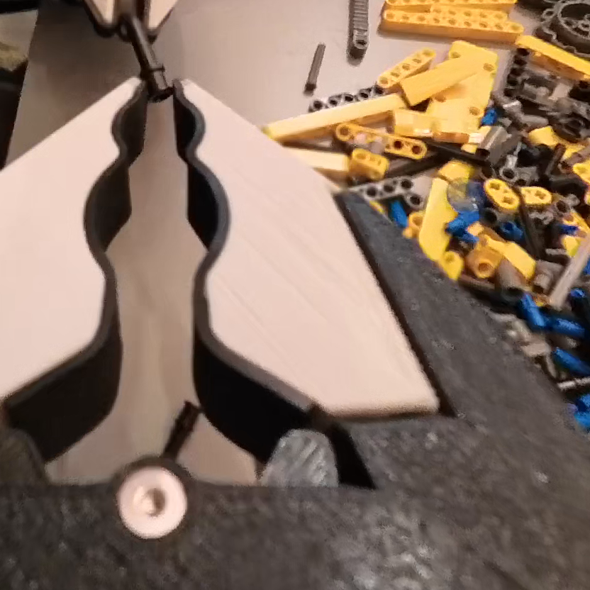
Q1. How much extra distance from the camera does the spot at 504,206 have compared with the slim black pin at 145,50?
A1. The spot at 504,206 sits 109 mm further back.

Q2. How much extra distance from the camera does the spot at 40,24 have compared with the spot at 371,254?
A2. The spot at 40,24 sits 173 mm further back.

Q3. How much extra distance from the camera does the spot at 125,309 have compared with the spot at 20,229?
A3. The spot at 125,309 sits 140 mm further back.

Q4. What is the depth value of the spot at 315,130?
A4. Maybe 262 mm.

Q5. Distance of the spot at 406,127 from the lens?
A5. It's roughly 265 mm from the lens.

Q6. The spot at 315,130 to the spot at 20,229, how far?
A6. They're about 199 mm apart.

Q7. dist the spot at 371,254 to the slim black pin at 145,50?
A7. Somewhere around 91 mm.

